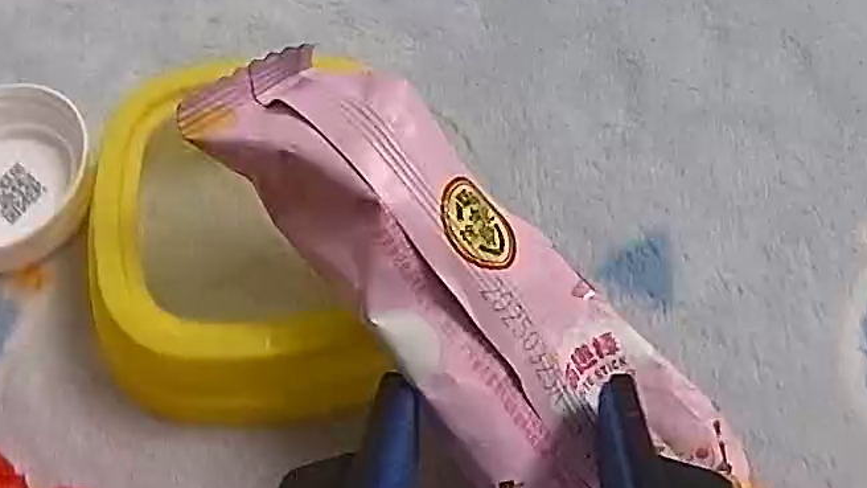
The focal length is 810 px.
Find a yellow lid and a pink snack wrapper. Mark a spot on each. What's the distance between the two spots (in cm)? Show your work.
Yellow lid: pixel (304, 364), depth ≈ 12.7 cm
Pink snack wrapper: pixel (488, 322), depth ≈ 11.3 cm
Difference across the image ≈ 3.1 cm
Depth difference = 12.7 - 11.3 = 1.4 cm
Total distance = √(difference across the image² + depth difference²) = √(3.1² + 1.4²) = 3.4 cm
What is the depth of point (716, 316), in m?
0.16
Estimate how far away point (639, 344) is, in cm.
12.2
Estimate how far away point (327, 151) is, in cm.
11.2
